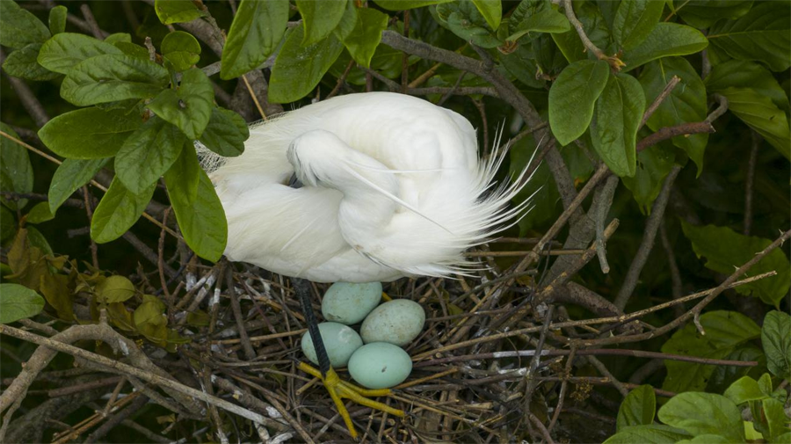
<question>Estimate, in the real 3D scene, the distance from the white egret at (362,200) to the green leaf at (678,102). Measure in cm. Leave out the unit.</question>
<answer>22.8</answer>
<question>Along the viewing direction, how far away is the pale blue-green egg at (394,323) in cm? Leave out the unit.</question>
<answer>90.7</answer>
<question>I'm wondering how far the pale blue-green egg at (394,323) is from the speckled egg at (333,343). Measure in cm. Leave out the unit.</question>
<answer>5.0</answer>
<question>I need to know: is the spot at (187,182) nearer the camera than the white egret is? Answer yes or no.</question>
<answer>yes</answer>
<question>camera distance: the spot at (780,351) less than the spot at (723,152)? Answer yes or no.</question>
<answer>yes</answer>
<question>The speckled egg at (333,343) is how far from the camera in cm? Leave out the unit.</question>
<answer>92.5</answer>
